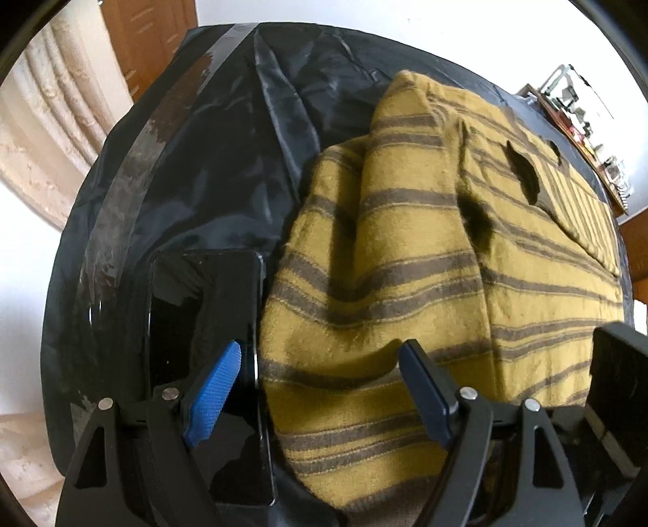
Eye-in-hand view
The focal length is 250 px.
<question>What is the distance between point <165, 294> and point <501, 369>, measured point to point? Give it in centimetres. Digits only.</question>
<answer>24.7</answer>
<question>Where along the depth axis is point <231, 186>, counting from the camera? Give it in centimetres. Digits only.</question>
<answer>19.0</answer>
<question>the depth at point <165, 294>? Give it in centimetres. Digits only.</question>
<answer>15.7</answer>
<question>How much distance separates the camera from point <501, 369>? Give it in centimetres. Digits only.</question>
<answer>13.0</answer>
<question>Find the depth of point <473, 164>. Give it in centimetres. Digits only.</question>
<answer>20.2</answer>
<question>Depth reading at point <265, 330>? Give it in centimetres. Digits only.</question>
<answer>15.4</answer>
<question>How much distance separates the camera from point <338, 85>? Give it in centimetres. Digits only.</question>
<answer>23.6</answer>
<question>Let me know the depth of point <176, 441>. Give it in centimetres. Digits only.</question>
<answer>4.9</answer>
